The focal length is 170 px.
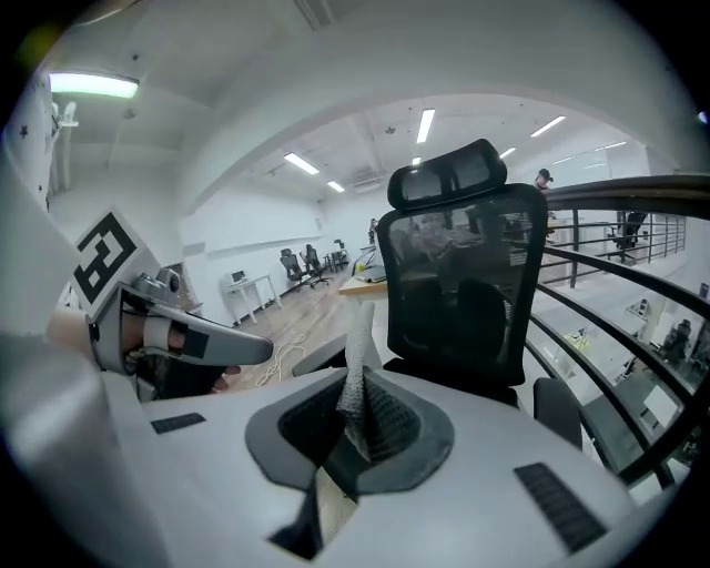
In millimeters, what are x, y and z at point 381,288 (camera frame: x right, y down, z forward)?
(90, 7, 640)

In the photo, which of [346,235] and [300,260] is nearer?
[300,260]

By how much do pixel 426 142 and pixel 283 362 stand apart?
5.25m

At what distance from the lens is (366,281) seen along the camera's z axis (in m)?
0.70

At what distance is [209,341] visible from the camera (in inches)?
3.65

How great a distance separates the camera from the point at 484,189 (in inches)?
13.25

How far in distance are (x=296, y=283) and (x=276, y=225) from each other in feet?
5.55

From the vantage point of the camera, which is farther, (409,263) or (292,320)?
(292,320)

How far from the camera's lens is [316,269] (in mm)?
4171

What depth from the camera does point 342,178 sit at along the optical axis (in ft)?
16.24

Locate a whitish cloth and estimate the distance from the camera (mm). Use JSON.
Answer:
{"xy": [358, 362], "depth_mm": 99}

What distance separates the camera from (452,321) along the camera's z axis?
1.472 feet

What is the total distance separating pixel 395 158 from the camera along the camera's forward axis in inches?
159.70

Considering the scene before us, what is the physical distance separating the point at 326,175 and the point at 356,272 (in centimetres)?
487.1

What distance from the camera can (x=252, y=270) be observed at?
3.28m

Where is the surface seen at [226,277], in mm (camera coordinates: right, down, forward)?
(-2425, -175, 2646)

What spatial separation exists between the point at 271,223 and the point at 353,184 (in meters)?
3.27

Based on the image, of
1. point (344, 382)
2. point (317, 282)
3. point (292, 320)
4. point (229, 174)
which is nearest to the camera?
point (344, 382)
